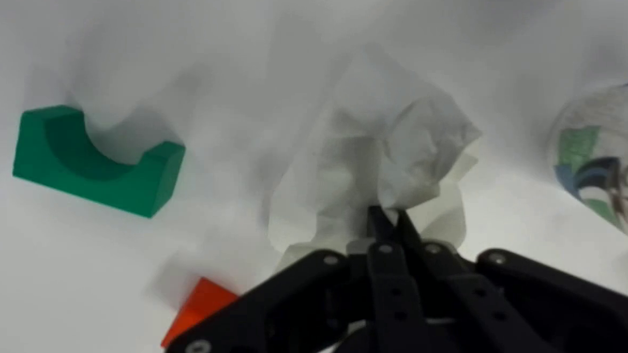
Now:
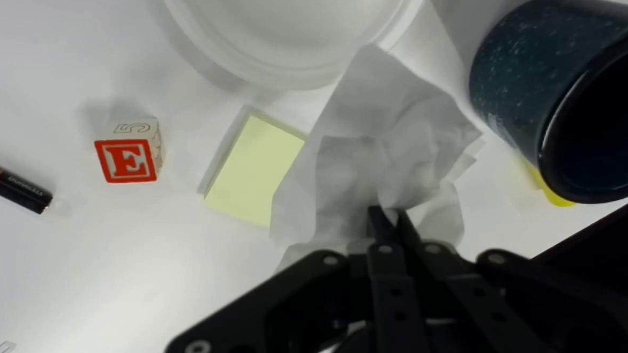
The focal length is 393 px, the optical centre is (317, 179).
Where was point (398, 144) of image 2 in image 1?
moved
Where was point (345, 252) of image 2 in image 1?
moved
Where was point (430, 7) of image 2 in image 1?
out of view
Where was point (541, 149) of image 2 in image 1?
moved
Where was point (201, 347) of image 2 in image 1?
on the gripper
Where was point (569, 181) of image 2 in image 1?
moved
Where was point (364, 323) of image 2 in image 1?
on the gripper
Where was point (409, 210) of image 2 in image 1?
moved
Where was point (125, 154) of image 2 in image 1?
out of view
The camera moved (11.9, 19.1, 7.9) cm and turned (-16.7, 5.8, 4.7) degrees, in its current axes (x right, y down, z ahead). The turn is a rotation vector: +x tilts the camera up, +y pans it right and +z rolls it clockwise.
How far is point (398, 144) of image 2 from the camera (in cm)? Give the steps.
Match in image 1: it moved, so can't triangulate
Depth by eye ≈ 15.1 cm
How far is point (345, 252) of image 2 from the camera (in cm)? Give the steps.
Match in image 1: it moved, so can't triangulate
Depth by eye ≈ 16.0 cm
